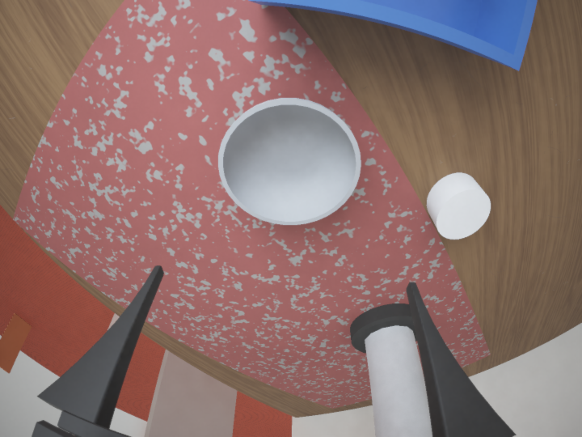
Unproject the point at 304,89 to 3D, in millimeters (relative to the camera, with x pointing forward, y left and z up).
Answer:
(173, -8, 79)

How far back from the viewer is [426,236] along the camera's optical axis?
24.6cm

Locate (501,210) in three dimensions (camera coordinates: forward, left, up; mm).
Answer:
(226, -192, 8)

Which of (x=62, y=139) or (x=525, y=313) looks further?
(x=525, y=313)

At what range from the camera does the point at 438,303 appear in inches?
12.18

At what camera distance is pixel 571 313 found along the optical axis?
1.202ft

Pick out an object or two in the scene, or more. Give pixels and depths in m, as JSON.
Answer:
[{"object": "cap", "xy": [457, 205], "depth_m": 0.196}, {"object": "bowl", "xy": [289, 161], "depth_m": 0.200}]

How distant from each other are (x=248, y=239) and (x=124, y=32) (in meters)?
0.186

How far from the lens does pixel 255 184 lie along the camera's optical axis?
203mm

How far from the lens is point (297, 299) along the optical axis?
0.988 feet

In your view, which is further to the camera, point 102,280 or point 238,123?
point 102,280

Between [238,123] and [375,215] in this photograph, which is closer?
[238,123]

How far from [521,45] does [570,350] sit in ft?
2.155

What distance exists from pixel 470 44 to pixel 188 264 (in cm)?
27.7

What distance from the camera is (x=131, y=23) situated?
14.1 centimetres

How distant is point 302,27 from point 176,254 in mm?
217

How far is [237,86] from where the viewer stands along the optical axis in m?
0.172

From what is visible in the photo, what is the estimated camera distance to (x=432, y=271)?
0.901 feet
